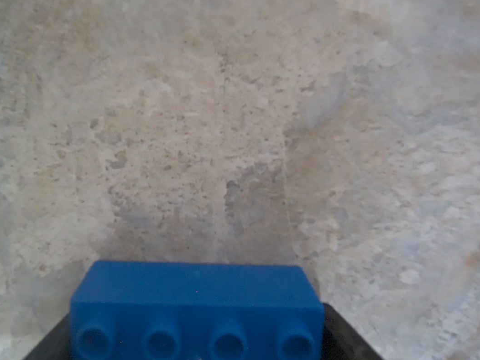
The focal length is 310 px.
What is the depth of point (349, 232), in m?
0.09
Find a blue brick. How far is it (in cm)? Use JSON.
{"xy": [182, 332], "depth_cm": 7.3}
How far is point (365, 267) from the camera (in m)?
0.09
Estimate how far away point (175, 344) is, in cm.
7.0
